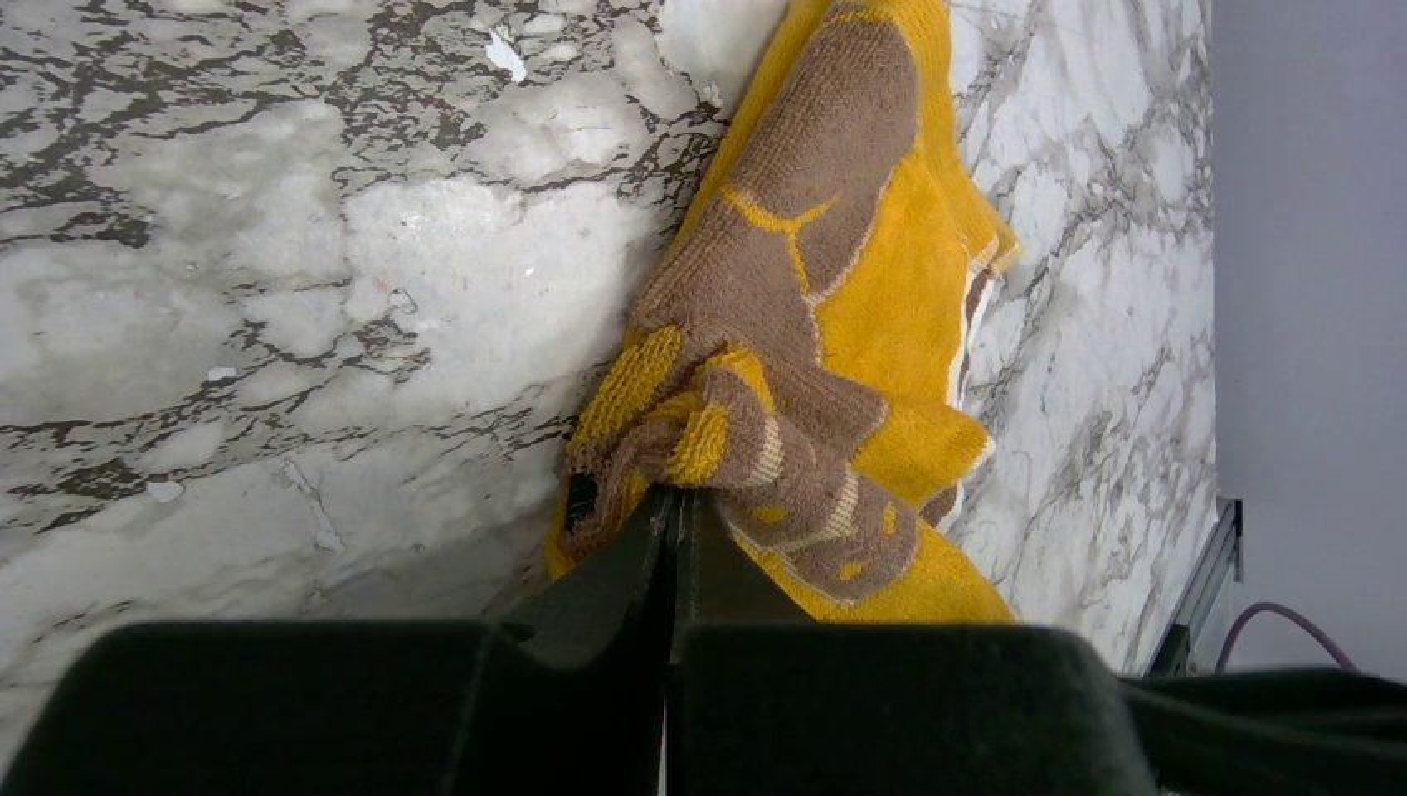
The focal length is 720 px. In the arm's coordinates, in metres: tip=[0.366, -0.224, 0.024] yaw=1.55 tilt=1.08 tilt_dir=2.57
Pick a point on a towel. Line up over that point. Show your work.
Towel: at (823, 485)
Going straight down, the gripper lands at: (674, 496)
Gap right in the image ≈ 0.022 m
Gap up in the image ≈ 0.001 m
Image right, in the arm's axes = (cos(yaw), sin(yaw)) = (cos(1.55), sin(1.55)) = (0.021, 1.000)
Image up, in the arm's axes = (-sin(yaw), cos(yaw)) = (-1.000, 0.021)
Move = gap right × image right + gap up × image up = 0.022 × (0.021, 1.000) + 0.001 × (-1.000, 0.021) = (-0.001, 0.022) m
Goal = tip + move = (0.366, -0.224) + (-0.001, 0.022) = (0.365, -0.202) m
Distance to move = √((-0.001)² + 0.022²) = 0.022 m
Lined up before the move (within 0.02 m)? 0.022 ≥ 0.02, so no
